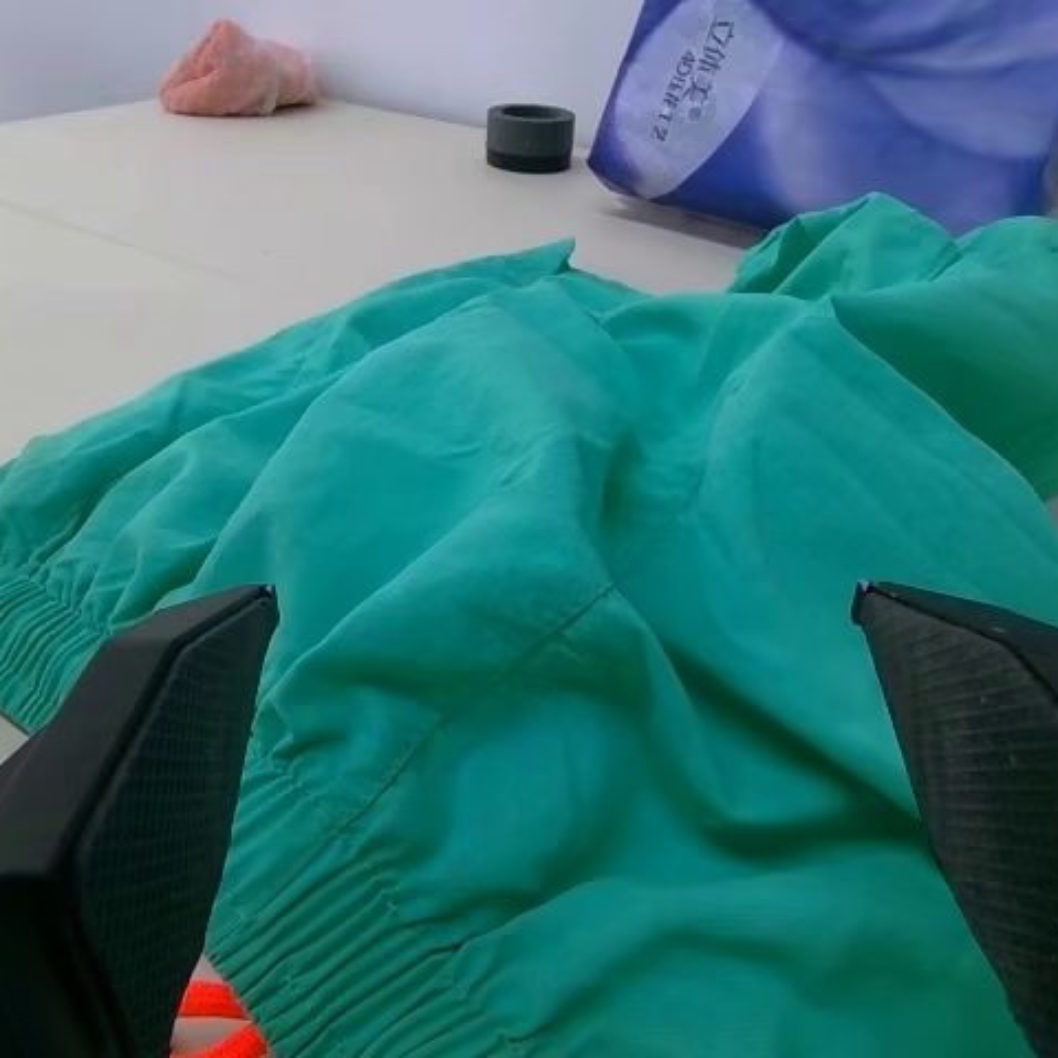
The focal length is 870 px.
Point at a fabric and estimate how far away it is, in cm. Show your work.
Location: (239, 76)
Opposite edges: (175, 68), (309, 68)
Size in the image = 309 - 175 = 134 px
Real size ≈ 10.3 cm
Depth = focal length × real size / size in the image = 870 × 10.3 / 134 = 66.9 cm
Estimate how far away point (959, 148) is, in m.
0.389
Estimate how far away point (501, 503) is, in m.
0.158
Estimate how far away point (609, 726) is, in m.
0.145
